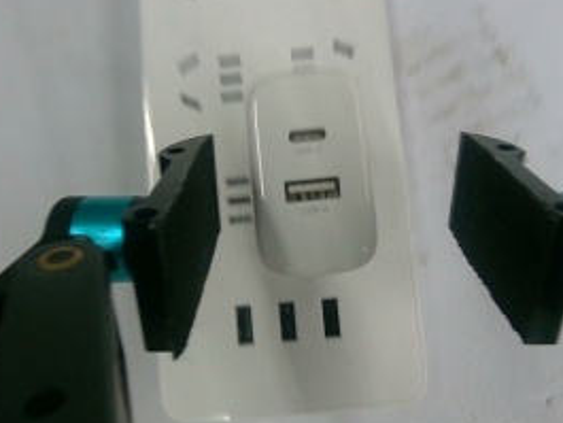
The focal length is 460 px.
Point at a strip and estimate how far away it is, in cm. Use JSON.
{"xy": [275, 364], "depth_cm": 14.7}
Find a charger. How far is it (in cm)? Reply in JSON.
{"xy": [313, 173], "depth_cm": 15.4}
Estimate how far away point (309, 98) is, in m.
0.157
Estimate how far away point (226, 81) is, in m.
0.159
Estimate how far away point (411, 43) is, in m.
0.188
